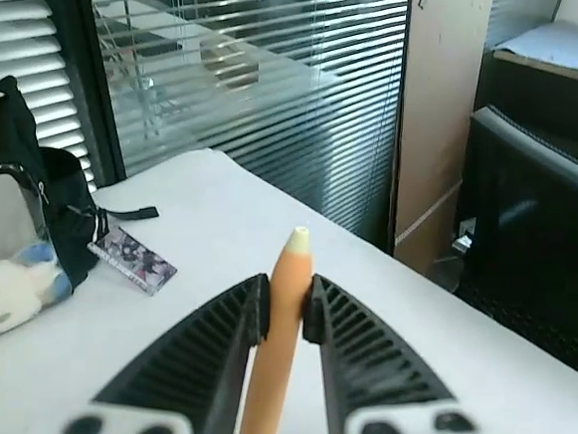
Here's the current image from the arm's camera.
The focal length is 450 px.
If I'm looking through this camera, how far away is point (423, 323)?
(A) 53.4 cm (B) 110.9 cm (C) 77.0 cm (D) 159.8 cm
(A) 53.4 cm
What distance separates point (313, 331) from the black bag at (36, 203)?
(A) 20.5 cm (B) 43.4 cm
(B) 43.4 cm
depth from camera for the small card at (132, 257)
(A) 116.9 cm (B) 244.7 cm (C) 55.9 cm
(C) 55.9 cm
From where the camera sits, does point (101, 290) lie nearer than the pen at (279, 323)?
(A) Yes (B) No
(B) No
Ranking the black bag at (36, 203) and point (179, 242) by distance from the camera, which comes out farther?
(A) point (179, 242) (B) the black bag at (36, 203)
(A) point (179, 242)
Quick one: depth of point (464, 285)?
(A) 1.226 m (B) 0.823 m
(B) 0.823 m
